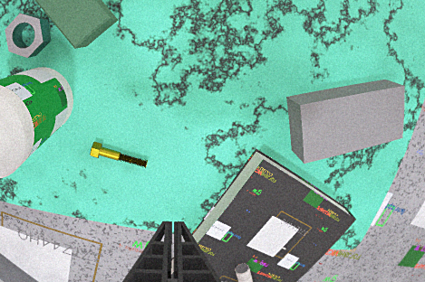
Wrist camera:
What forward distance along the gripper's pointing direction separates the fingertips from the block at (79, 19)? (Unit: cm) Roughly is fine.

8 cm.

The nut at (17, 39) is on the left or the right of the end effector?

For the nut at (17, 39), it's left.

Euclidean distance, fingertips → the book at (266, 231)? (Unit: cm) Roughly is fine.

It's 15 cm.

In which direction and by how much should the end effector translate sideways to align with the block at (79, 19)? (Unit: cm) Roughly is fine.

From here, 6 cm left.

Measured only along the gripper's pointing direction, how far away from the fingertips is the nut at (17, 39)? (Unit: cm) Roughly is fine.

11 cm or so.

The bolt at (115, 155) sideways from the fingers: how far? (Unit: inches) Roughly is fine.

For the bolt at (115, 155): 2 in left.

